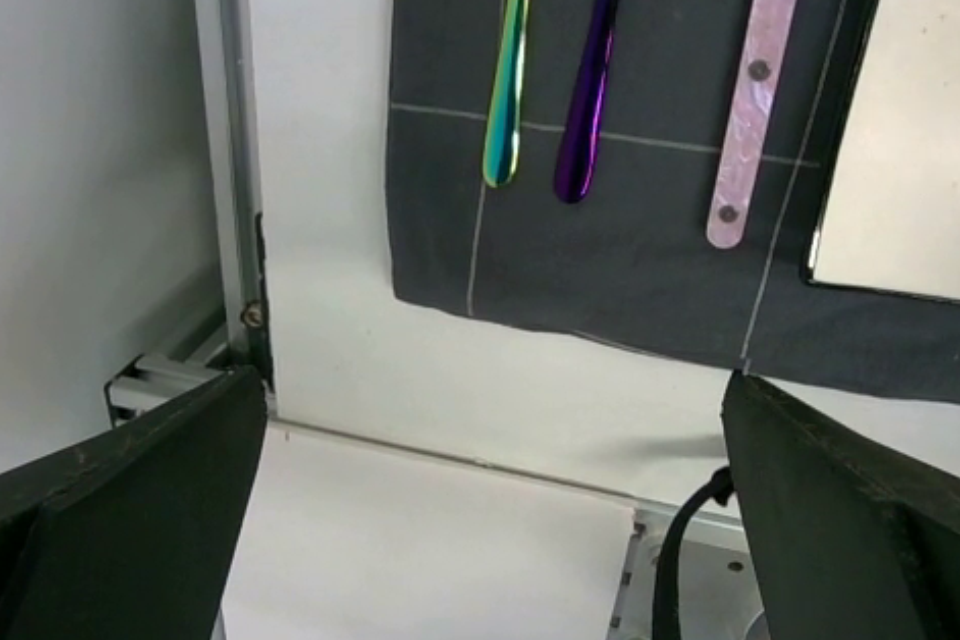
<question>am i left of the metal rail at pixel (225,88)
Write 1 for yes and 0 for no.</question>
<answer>0</answer>
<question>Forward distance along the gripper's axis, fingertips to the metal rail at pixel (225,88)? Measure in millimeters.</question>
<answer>Still 189 millimeters.</answer>
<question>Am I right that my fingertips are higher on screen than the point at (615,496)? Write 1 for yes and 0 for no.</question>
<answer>1.</answer>
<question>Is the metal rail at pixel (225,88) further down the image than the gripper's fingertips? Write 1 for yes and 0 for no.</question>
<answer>0.</answer>
